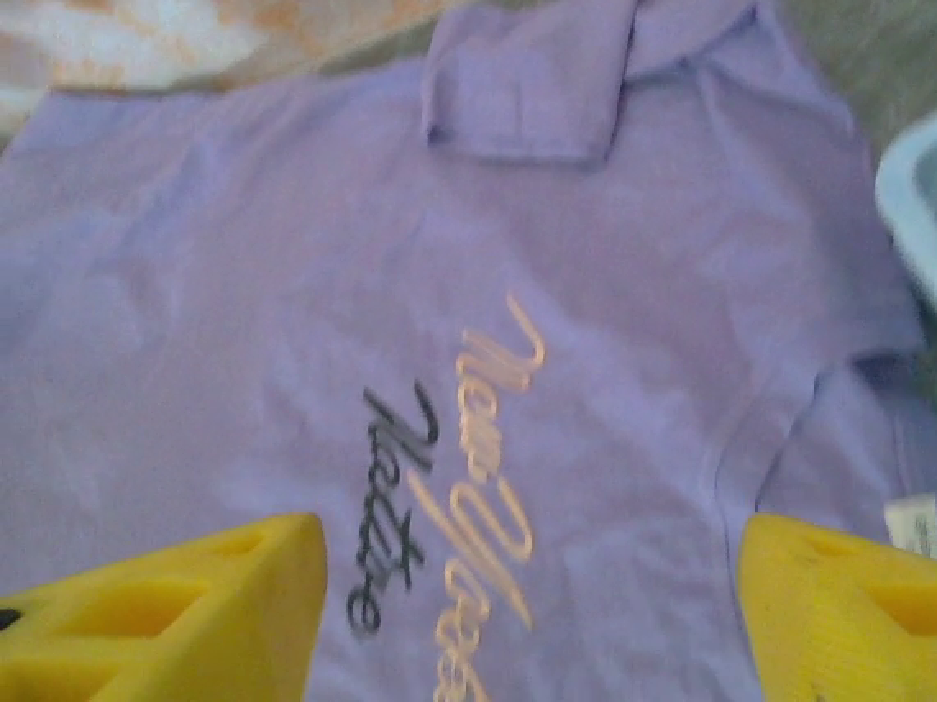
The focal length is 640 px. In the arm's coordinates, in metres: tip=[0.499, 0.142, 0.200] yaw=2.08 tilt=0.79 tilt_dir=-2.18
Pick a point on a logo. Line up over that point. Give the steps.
Logo: pixel (476, 489)
Going straight down, the gripper lands at: (717, 491)
Gap right in the image ≈ -0.106 m
Gap up in the image ≈ -0.001 m
Image right, in the arm's axes = (cos(yaw), sin(yaw)) = (cos(2.08), sin(2.08)) = (-0.487, 0.873)
Image up, in the arm's axes = (-sin(yaw), cos(yaw)) = (-0.873, -0.487)
Move = gap right × image right + gap up × image up = -0.106 × (-0.487, 0.873) + (-0.001) × (-0.873, -0.487) = (0.052, -0.092) m
Target = tip + move = (0.499, 0.142) + (0.052, -0.092) = (0.551, 0.050) m
Length of the move = √(0.052² + (-0.092)²) = 0.106 m
Already lined up (within 0.02 m)? 0.106 ≥ 0.02, so no
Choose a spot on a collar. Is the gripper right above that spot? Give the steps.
Collar: pixel (540, 72)
Going straight down, the gripper lands at: (717, 491)
Gap right in the image ≈ -0.071 m
Gap up in the image ≈ 0.201 m
Image right, in the arm's axes = (cos(yaw), sin(yaw)) = (cos(2.08), sin(2.08)) = (-0.487, 0.873)
Image up, in the arm's axes = (-sin(yaw), cos(yaw)) = (-0.873, -0.487)
Move = gap right × image right + gap up × image up = -0.071 × (-0.487, 0.873) + 0.201 × (-0.873, -0.487) = (-0.141, -0.160) m
Target = tip + move = (0.499, 0.142) + (-0.141, -0.160) = (0.358, -0.018) m
Length of the move = √((-0.141)² + (-0.160)²) = 0.213 m
Lined up (within 0.02 m)? 0.213 ≥ 0.02, so no
